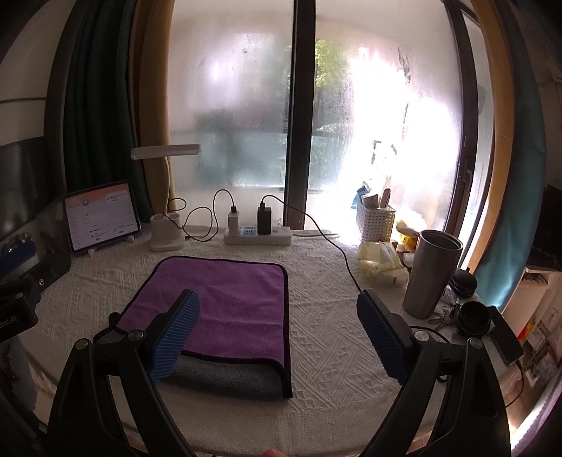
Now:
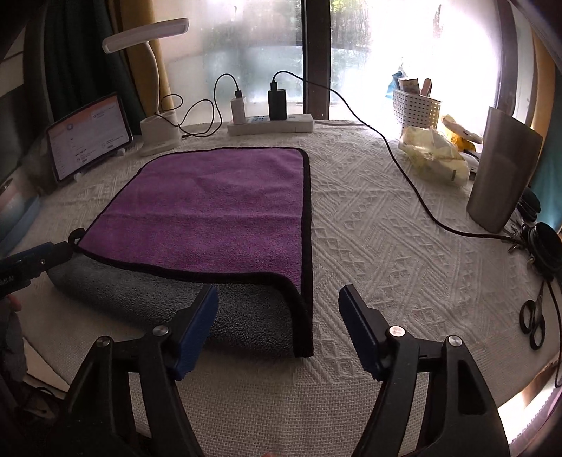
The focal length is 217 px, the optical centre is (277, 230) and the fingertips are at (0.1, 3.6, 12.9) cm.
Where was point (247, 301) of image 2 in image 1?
[254, 372]
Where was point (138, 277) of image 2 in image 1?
[184, 358]
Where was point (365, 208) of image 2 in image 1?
[324, 315]
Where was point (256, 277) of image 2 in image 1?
[258, 360]
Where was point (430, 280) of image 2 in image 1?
[362, 358]
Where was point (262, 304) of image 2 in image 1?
[263, 374]
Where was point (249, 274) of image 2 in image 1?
[255, 359]
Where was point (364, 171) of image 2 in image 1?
[326, 284]
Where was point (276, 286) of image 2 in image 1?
[271, 365]
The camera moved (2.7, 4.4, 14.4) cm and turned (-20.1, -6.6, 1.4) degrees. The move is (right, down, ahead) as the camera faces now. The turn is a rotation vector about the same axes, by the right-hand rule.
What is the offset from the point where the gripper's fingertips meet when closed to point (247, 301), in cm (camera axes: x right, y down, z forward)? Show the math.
Same point in image 1: (254, 372)
Lens distortion: too large to triangulate
Estimated depth ~ 14.4 cm
Right of the camera ~ -2.1 cm
Down from the camera ~ 4.9 cm
From the fingertips = (right, down, depth) - fingertips = (-2.1, 4.9, 14.4) - (0.1, 3.6, 12.9) = (-2.2, 1.3, 1.5) cm
Between the fingers? maybe
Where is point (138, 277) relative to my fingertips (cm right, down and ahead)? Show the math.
Same point in image 1: (184, 358)
Lens distortion: significant, but it mostly cancels in the depth
Corrected for the turn = (184, 358) rotated by (20.1, 6.6, -1.4) degrees = (224, 269)
Disparity in x = 224 - 138 = 86 px
Pixels from centre = 224 - 277 = -53 px
Depth = (focal length * move right - pixels from centre * move ahead) / disparity = (217 * 2.7 - (-53) * 14.4) / 86 = (585.9 - (-763.2)) / 86 = 1349.1 / 86 = 15.7 cm
Right of the camera ~ -12.2 cm
Down from the camera ~ 4.1 cm
From the fingertips = (right, down, depth) - fingertips = (-12.2, 4.1, 15.7) - (0.1, 3.6, 12.9) = (-12.3, 0.5, 2.8) cm
Between the fingers? no
